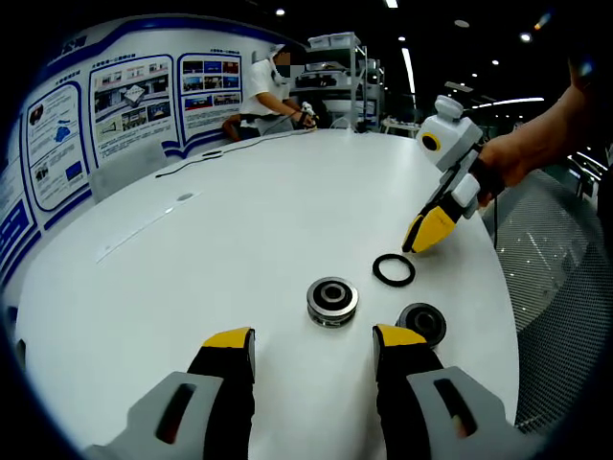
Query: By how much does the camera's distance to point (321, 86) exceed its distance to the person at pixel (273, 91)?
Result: ~0.663 m.
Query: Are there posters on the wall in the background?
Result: Yes, there are.
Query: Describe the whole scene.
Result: A gripper with yellow-tipped fingers reaches over a large white table holding a few small round parts, including a metal one and a thin black ring. On the right, a hand holds another white and yellow gripper device, while a person in a white shirt sits at the far side of the table. Posters line the wall on the left, and shelves stand in the background under ceiling lights.
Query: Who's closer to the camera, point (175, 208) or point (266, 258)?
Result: Point (266, 258).
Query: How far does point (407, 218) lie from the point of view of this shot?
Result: ~0.293 m.
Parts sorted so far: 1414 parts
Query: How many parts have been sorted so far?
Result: So far, 1414 parts have been sorted.
